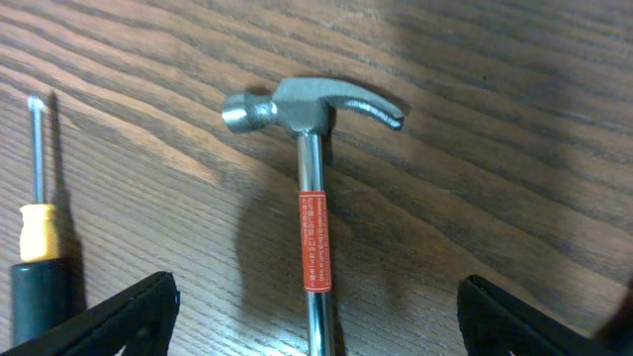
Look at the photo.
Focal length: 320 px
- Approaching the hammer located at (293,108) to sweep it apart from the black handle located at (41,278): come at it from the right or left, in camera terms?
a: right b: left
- b: left
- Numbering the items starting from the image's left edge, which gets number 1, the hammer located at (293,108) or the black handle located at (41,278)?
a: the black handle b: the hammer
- a: the black handle
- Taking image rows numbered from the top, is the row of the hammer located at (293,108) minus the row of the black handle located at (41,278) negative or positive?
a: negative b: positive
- a: negative
